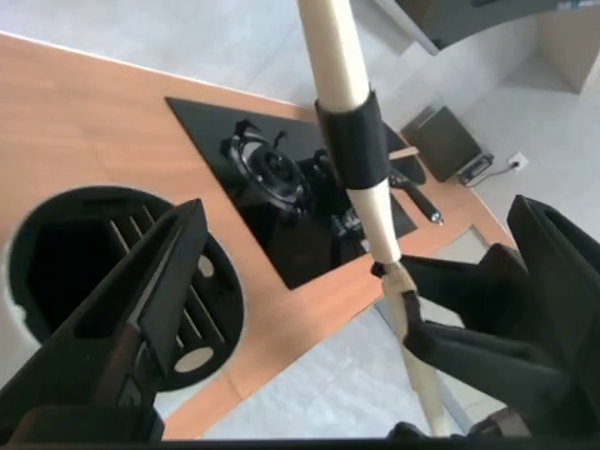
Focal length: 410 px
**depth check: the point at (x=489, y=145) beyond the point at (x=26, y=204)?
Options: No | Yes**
Yes

